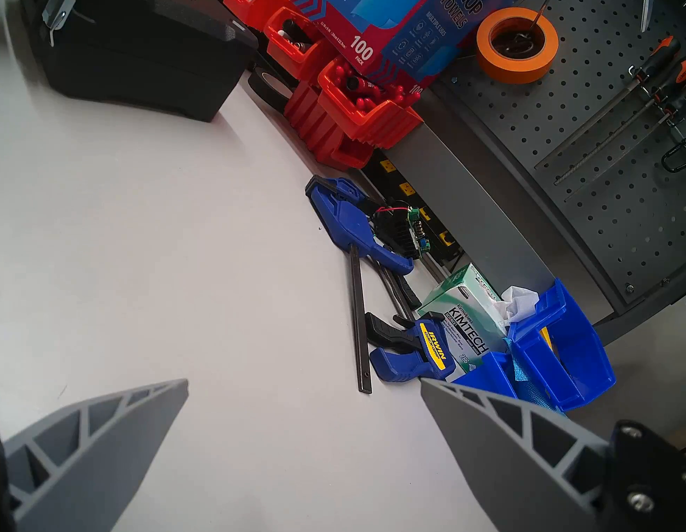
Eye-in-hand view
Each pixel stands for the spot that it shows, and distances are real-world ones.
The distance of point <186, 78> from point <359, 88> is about 21.6 centimeters.
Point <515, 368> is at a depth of 37.2 centimeters.
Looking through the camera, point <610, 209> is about 47.5 centimeters away.
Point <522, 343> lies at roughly 37.0 centimeters from the camera.
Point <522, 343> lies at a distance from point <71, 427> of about 40.6 centimeters.
